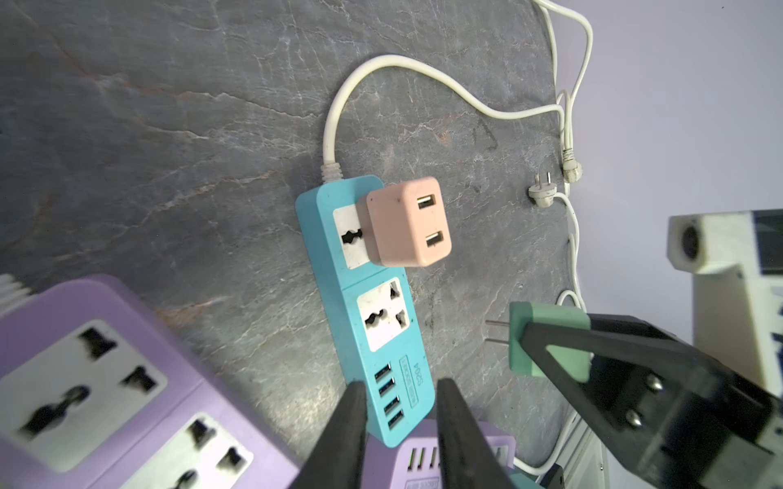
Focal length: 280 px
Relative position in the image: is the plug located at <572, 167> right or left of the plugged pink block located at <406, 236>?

Right

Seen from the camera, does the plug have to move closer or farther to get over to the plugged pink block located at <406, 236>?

Closer

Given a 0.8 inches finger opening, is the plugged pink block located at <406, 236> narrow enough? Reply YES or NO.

NO

